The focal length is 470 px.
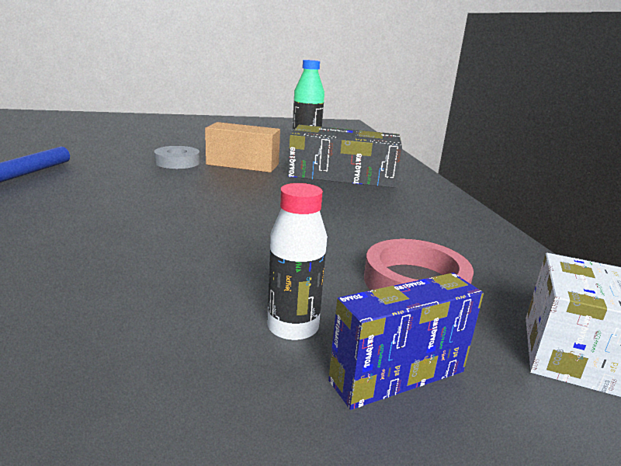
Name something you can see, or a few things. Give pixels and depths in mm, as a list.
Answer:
- box (401, 337): 296 mm
- bottle (296, 263): 339 mm

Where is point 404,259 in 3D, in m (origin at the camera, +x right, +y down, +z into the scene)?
(0.099, 0.027, 0.494)

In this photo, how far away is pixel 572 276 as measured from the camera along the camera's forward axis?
352mm

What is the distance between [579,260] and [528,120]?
0.696 metres

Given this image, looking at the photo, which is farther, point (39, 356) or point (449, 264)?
point (449, 264)

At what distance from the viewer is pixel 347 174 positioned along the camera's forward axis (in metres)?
0.734

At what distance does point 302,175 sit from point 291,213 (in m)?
0.419

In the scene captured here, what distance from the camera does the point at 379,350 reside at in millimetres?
292

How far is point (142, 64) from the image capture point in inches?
99.30

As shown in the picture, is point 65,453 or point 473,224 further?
point 473,224

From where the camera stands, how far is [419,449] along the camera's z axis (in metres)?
0.279

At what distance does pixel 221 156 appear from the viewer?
768 mm

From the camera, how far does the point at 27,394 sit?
297 millimetres

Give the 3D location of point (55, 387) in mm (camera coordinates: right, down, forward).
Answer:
(-166, 100, 304)

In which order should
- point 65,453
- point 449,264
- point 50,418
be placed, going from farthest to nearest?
point 449,264, point 50,418, point 65,453

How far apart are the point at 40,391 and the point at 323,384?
0.183 meters

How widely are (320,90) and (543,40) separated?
480 mm

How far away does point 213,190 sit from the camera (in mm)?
666
